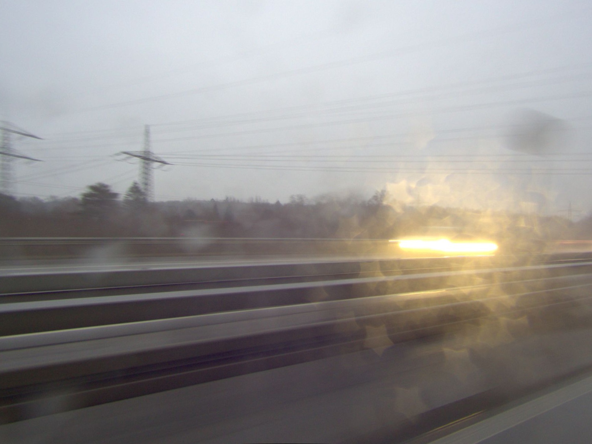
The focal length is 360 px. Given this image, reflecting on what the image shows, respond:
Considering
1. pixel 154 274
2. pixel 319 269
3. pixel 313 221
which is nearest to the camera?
pixel 154 274

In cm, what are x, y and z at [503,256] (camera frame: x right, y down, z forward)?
(405, 64, 718)

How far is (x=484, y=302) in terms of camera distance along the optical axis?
4237 millimetres

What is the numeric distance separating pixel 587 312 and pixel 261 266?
568cm

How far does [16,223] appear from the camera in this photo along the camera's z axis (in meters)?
16.2

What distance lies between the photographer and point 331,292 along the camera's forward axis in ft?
11.1

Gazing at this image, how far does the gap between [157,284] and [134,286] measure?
326mm

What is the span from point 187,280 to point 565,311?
20.4ft

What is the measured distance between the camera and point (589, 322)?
19.1 ft

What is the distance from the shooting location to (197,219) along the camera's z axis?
20.3 metres

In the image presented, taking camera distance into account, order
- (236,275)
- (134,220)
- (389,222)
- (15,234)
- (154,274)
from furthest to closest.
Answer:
(389,222), (134,220), (15,234), (236,275), (154,274)

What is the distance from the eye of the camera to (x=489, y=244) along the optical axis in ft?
38.4

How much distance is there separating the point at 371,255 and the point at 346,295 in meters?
1.96

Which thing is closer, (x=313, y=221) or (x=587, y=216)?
(x=587, y=216)

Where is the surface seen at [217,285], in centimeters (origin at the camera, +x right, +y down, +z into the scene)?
(-91, 71, 419)

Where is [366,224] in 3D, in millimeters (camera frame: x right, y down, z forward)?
(5187, 168, 26984)

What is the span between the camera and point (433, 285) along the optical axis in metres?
4.15

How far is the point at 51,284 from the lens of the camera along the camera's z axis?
10.7ft

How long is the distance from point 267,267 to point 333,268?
1.04 metres

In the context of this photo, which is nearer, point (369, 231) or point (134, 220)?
point (134, 220)

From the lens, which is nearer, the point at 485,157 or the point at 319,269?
the point at 319,269

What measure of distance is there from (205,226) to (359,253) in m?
16.5

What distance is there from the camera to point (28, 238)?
45.5ft
